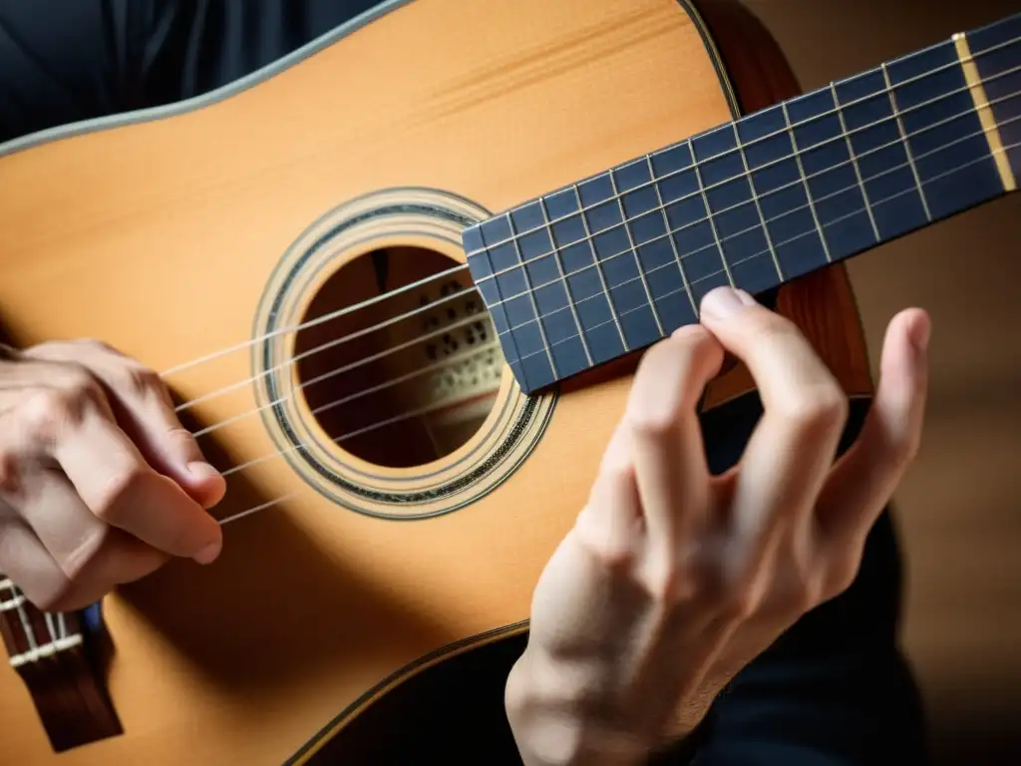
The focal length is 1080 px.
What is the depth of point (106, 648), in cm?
41.1
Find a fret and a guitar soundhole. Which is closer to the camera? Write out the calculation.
Fret: at (549, 289), depth ~ 35.7 cm
Guitar soundhole: at (398, 357), depth ~ 46.8 cm
Compare the depths: 35.7 < 46.8
Closer: fret
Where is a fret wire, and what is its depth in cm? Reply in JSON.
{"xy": [599, 269], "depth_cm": 35.1}
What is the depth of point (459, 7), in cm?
38.7
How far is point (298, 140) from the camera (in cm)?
40.3
